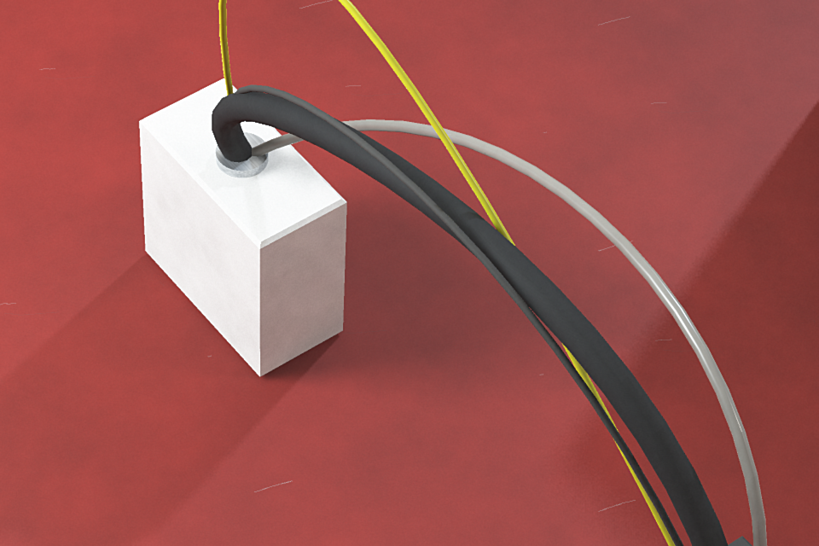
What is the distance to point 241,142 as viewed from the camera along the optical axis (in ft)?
4.491

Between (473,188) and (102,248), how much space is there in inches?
14.59

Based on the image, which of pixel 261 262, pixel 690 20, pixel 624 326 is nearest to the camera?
pixel 261 262

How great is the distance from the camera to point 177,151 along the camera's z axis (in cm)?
138.8

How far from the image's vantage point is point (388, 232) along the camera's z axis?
149.2 centimetres

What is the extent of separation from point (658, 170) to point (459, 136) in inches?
10.61

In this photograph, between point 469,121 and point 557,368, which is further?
point 469,121

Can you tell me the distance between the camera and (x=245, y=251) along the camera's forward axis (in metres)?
1.368

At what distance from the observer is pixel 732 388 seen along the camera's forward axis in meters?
1.434

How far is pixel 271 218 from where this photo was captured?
136.2 centimetres

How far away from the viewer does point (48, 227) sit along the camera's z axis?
148.5 centimetres

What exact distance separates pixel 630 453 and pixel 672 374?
0.994 feet

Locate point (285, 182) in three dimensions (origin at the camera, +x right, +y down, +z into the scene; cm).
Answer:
(-5.9, -4.3, 137.7)

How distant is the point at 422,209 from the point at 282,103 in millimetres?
115

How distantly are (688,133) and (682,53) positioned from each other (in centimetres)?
6.0

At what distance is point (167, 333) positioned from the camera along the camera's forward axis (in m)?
1.443

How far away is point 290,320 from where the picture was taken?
4.623 feet

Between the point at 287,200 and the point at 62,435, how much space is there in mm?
159

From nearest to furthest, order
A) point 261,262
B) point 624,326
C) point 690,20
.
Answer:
point 261,262 < point 624,326 < point 690,20

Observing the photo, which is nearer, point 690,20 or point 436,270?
point 436,270

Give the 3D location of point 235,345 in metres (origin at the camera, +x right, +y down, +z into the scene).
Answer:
(-0.086, 0.035, 1.433)

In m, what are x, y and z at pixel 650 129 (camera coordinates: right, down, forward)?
(0.128, -0.076, 1.546)
